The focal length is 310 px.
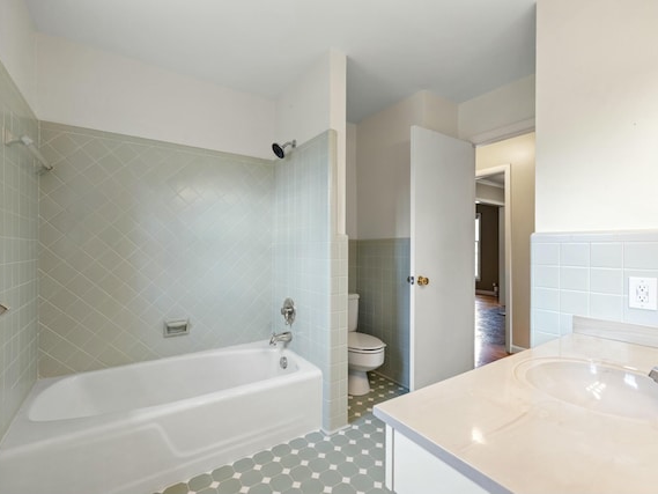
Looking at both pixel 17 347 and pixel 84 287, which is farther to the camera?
pixel 84 287

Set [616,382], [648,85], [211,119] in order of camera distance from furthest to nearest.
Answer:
[211,119] → [648,85] → [616,382]

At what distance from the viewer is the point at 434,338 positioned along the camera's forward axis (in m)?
2.26

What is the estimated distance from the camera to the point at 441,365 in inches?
91.5

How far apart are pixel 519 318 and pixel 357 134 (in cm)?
252

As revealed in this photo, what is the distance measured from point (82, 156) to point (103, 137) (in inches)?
6.8

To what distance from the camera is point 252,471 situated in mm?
1545

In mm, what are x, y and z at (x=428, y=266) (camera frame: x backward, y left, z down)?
(-2209, -710, 140)

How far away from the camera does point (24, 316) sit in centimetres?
148

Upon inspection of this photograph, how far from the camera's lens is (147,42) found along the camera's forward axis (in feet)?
5.94

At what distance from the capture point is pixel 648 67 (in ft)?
3.76

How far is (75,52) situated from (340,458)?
9.13ft

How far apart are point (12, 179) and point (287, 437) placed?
1.87m

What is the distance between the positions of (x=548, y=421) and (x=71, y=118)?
8.42 feet

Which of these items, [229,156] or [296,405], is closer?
[296,405]

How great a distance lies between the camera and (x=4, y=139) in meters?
1.23

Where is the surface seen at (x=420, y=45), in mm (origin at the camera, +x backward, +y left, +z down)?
(-1862, -550, -1213)

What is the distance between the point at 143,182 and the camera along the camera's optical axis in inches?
79.6

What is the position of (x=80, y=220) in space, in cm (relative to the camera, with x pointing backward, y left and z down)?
(-183, 149, -16)

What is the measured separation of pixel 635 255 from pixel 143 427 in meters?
2.13

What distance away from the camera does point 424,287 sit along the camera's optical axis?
2.18 metres

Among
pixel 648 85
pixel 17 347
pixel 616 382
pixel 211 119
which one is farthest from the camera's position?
pixel 211 119

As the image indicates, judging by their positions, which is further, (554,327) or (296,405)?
(296,405)
